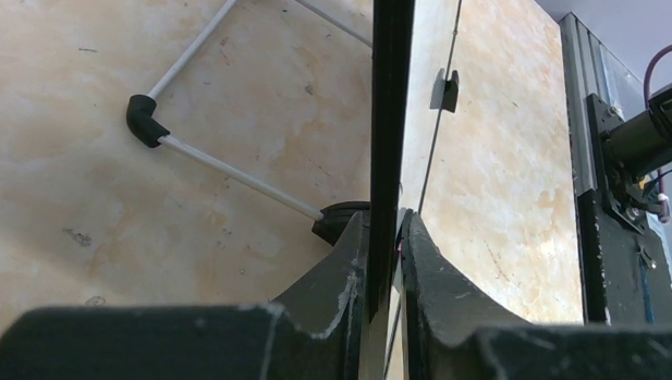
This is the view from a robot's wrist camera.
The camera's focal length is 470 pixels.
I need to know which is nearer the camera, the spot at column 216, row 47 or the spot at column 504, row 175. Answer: The spot at column 216, row 47 is closer to the camera.
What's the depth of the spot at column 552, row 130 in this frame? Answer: Approximately 18.3 in.
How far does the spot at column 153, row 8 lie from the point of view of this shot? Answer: I'd estimate 10.0 in.
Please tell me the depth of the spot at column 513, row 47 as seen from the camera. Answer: Close to 19.9 in.
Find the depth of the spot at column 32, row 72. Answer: 8.1 in or so.
